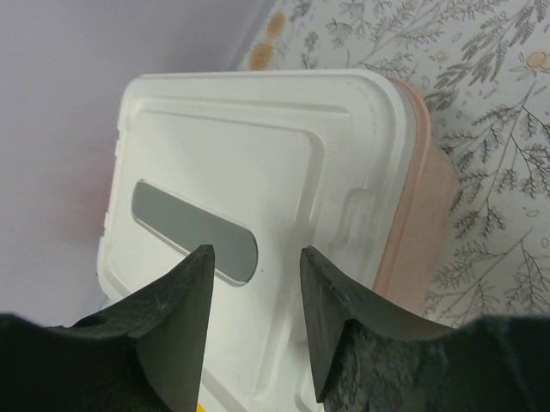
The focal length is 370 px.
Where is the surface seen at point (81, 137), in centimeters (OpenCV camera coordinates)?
(-25.5, -9.0, 47.6)

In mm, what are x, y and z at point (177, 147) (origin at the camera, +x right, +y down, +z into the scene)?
(-75, -45, 282)

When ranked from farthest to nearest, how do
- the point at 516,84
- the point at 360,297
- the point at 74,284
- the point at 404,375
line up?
1. the point at 74,284
2. the point at 516,84
3. the point at 360,297
4. the point at 404,375

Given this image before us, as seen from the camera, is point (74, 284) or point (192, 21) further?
point (74, 284)

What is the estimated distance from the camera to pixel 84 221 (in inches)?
22.64

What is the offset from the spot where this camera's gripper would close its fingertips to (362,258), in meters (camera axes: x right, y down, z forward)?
(0.046, 0.004, 0.018)

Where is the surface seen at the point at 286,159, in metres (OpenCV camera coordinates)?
(0.006, -0.025, 0.198)

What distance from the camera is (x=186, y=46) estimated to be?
0.468 metres

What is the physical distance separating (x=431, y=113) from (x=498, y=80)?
5.1 centimetres

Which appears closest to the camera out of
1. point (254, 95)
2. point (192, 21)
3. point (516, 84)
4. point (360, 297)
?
point (360, 297)

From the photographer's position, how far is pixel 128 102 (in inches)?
13.64

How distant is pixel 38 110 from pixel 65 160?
0.080 metres

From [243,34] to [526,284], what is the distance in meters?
0.423

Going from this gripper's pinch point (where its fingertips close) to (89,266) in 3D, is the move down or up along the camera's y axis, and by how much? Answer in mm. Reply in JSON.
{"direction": "down", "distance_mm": 89}

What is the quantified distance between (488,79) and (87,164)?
481 mm

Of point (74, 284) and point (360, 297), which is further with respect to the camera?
point (74, 284)

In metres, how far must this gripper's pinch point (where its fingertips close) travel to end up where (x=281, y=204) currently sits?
0.053

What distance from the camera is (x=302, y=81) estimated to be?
19.5 centimetres

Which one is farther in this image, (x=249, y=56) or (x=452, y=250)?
(x=249, y=56)

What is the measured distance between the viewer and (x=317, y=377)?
10.6 centimetres

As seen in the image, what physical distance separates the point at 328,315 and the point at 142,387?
45mm

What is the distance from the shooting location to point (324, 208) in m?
0.179

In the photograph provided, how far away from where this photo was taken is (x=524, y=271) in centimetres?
25.9

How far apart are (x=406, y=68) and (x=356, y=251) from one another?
0.229 m

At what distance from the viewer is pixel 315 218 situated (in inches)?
7.16

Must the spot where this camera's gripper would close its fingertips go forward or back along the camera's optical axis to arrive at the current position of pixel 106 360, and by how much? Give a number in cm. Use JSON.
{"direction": "back", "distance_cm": 10.3}

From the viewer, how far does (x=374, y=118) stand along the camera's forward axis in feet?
0.538
